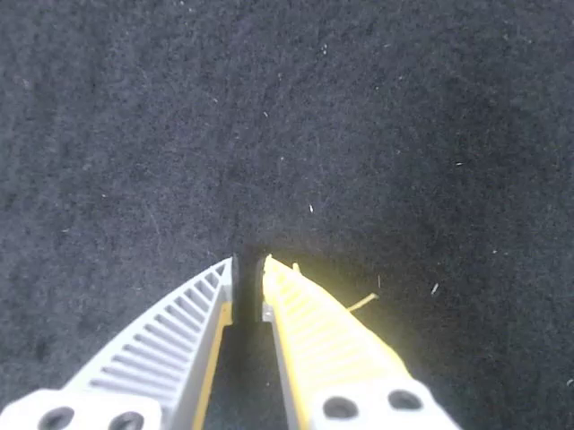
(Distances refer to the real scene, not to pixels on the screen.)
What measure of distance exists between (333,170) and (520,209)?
0.220 feet

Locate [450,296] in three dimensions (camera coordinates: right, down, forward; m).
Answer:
(0.059, 0.029, 0.138)

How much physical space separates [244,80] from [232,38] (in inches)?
0.53

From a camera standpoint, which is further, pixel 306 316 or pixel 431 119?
pixel 431 119

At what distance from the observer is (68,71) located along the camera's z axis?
126mm

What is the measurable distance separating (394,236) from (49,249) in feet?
0.36

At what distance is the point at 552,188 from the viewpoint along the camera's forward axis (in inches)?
5.62

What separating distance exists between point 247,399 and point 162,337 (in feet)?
0.17

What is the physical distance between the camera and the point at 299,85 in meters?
0.13

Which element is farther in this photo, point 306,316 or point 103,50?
point 103,50

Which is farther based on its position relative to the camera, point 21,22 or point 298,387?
point 21,22

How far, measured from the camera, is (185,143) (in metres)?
0.13

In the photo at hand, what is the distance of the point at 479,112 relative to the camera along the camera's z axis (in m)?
0.14

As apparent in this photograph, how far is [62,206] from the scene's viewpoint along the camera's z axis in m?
0.12

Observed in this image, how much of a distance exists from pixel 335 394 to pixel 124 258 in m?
0.08

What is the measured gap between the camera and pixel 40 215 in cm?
12.4

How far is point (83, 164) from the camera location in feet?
0.41

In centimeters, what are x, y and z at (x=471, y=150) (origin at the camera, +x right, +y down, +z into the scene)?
(6.6, -2.0, 14.0)

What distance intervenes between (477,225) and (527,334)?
4.2cm

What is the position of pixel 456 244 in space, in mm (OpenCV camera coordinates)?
(61, 12, 139)

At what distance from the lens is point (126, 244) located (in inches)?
4.98
